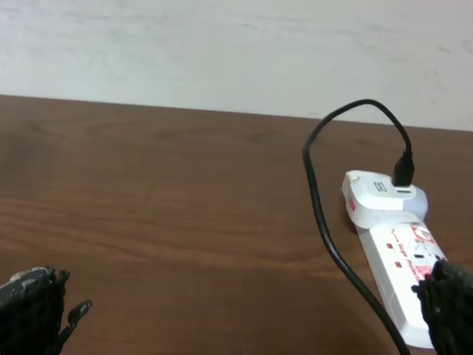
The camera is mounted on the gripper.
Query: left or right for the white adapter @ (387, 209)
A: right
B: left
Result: A
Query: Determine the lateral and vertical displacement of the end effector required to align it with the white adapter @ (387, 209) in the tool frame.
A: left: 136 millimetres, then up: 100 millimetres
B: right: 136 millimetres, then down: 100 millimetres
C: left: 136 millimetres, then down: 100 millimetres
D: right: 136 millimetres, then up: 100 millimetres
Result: B
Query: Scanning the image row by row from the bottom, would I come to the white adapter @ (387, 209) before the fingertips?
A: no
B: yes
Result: A
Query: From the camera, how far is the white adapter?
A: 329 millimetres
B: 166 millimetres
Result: A
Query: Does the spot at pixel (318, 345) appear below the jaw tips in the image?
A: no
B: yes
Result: B
